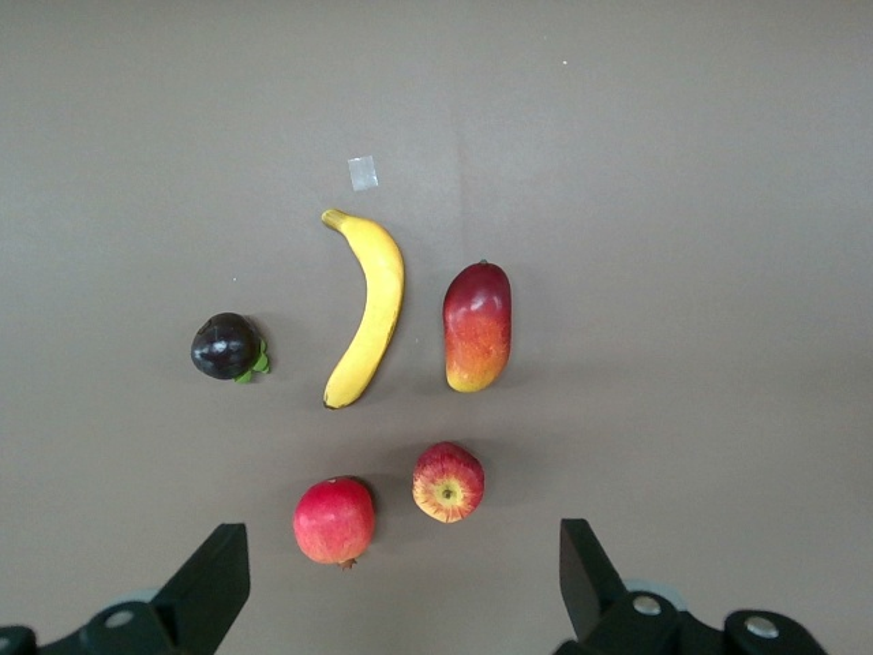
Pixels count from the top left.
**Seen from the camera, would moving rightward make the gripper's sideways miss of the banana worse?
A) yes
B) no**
A)

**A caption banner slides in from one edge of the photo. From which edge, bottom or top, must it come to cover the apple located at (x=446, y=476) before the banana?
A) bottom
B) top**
A)

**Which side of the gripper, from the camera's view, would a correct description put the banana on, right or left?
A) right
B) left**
B)

